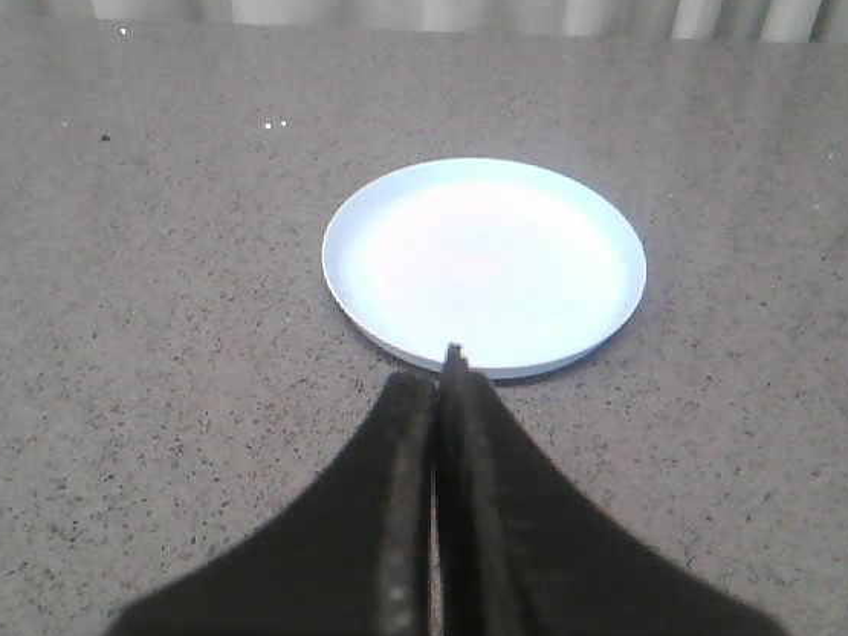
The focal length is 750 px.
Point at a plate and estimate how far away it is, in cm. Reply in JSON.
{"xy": [495, 257], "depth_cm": 45.2}
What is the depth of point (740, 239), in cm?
47.2
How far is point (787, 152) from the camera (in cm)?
55.1
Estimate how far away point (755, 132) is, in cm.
57.1
